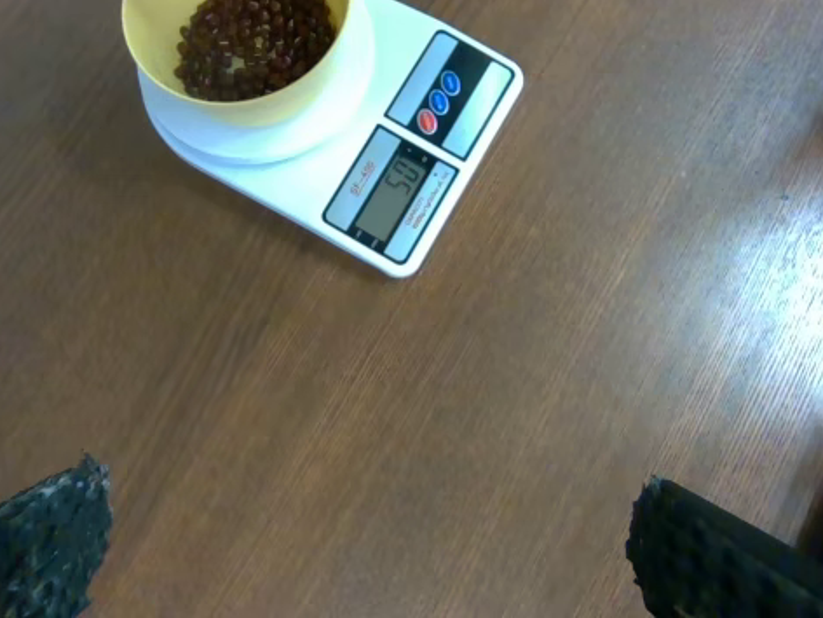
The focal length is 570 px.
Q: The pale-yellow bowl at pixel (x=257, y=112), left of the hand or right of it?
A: left
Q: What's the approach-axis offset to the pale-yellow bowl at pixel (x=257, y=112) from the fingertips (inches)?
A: around 9.2 in
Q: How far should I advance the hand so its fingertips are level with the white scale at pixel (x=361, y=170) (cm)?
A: around 26.1 cm
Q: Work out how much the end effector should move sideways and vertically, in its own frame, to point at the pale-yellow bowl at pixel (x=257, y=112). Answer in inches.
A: left: 2.5 in; up: 1.3 in
